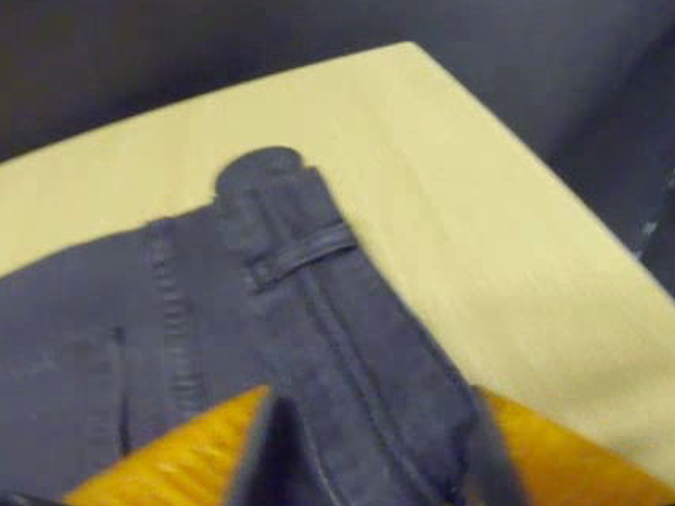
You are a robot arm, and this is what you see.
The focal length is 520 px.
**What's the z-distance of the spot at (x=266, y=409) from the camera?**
127 millimetres

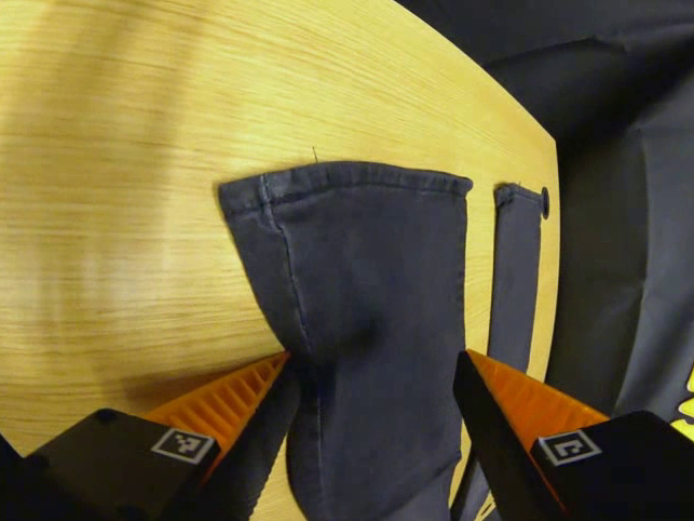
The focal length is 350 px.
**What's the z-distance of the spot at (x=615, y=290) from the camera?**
513 millimetres

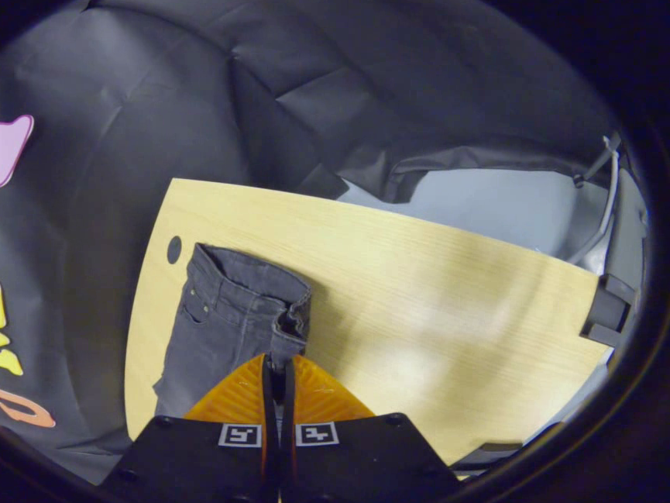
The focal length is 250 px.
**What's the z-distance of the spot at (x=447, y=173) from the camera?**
898 millimetres

